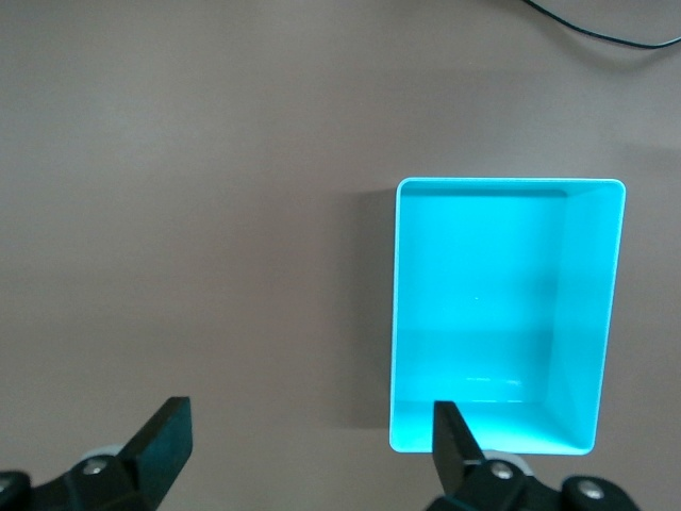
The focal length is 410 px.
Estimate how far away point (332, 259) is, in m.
0.551
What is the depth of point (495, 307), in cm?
56.0
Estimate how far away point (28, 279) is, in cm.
56.4
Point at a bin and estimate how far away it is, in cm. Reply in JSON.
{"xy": [592, 318], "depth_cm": 49.1}
